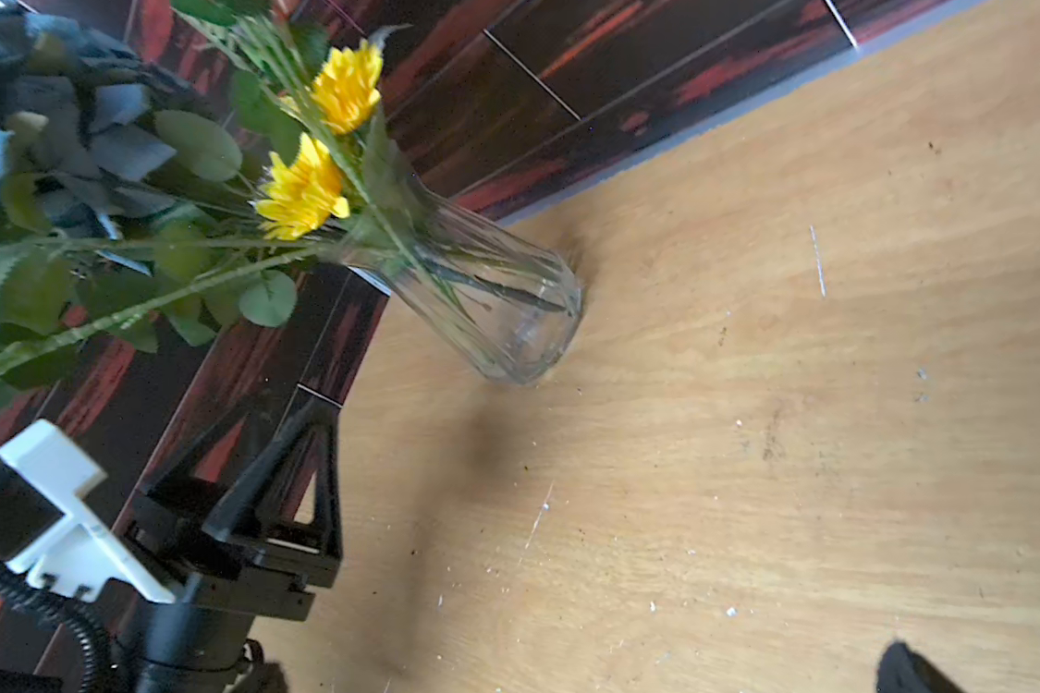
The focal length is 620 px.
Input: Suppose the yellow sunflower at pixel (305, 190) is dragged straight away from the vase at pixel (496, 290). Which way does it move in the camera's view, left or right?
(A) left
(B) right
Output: A
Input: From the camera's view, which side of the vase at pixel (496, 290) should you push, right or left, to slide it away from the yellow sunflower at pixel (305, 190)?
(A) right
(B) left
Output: B
